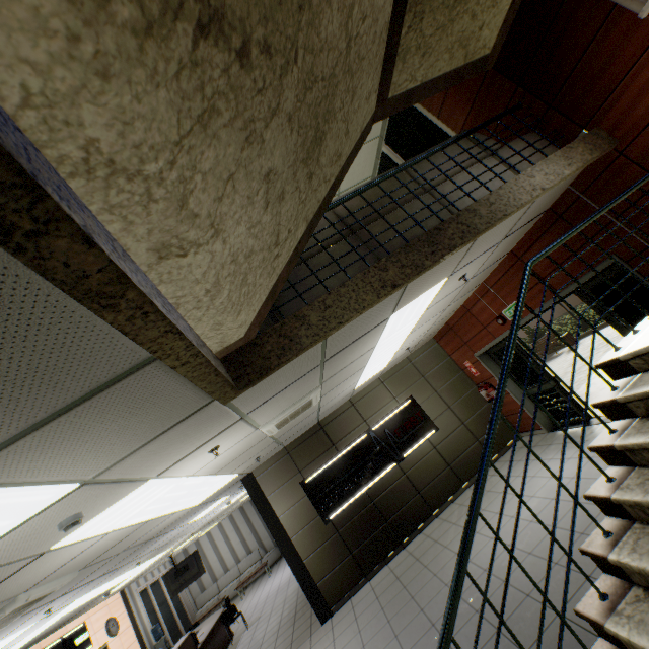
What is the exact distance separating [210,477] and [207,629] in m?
8.20

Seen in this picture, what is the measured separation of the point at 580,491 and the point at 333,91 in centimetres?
587

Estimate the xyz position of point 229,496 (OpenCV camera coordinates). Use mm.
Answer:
(-2716, 4924, 9297)

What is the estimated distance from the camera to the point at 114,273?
3.04 ft

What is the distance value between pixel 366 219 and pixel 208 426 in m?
2.63

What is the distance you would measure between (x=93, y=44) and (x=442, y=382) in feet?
29.7

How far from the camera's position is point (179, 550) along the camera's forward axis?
15.1 metres

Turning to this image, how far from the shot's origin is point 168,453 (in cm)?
282

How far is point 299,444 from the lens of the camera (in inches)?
314

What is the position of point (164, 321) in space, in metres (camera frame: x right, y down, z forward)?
(-0.61, -0.01, 1.23)

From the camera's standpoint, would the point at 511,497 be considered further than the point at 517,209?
Yes

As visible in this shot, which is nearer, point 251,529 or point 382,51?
point 382,51

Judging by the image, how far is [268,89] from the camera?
4.96ft

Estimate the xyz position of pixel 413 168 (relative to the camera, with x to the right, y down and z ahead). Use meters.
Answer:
(1.02, -1.80, 3.74)

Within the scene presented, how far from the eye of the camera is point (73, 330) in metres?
1.11

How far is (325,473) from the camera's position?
7.68m

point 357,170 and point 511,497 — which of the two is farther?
point 357,170

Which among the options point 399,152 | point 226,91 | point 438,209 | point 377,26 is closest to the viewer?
point 226,91

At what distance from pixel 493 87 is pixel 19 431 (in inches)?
235

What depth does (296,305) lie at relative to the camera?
3072 millimetres

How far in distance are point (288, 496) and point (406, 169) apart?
7.10 meters

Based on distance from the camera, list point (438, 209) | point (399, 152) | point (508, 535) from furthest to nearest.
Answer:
point (399, 152) → point (508, 535) → point (438, 209)

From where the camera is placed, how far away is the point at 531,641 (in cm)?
311
